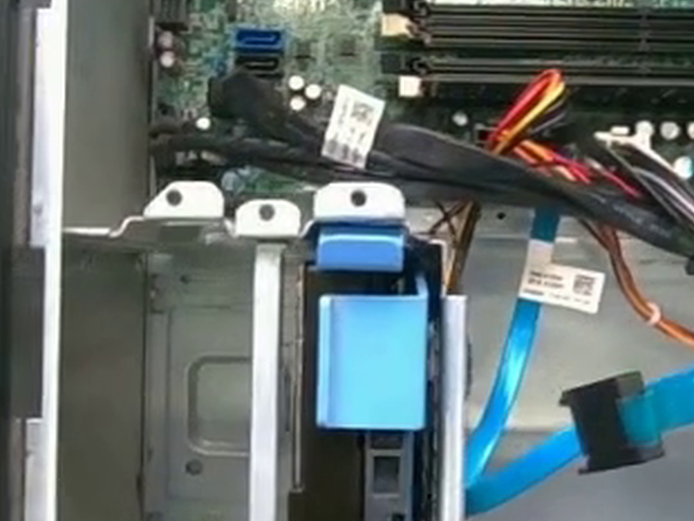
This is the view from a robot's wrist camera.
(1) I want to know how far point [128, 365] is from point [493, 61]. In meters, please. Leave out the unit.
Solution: 0.164
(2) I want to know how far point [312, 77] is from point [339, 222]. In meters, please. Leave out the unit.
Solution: 0.151
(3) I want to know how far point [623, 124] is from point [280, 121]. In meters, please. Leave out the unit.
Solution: 0.126
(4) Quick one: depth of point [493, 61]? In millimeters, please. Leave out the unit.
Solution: 307
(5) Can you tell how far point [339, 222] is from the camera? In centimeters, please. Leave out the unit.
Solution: 17.7
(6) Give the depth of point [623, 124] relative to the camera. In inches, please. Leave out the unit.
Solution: 12.1
